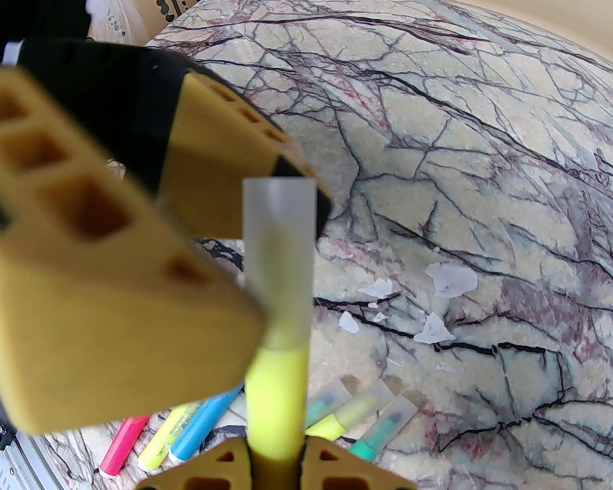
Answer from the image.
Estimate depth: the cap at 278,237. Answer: 7.3 centimeters
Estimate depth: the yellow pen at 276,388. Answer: 7.6 centimeters
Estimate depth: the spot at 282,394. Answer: 7.6 centimeters
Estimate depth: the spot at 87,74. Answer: 8.2 centimeters
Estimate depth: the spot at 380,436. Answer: 18.6 centimeters
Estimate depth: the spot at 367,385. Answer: 21.1 centimeters
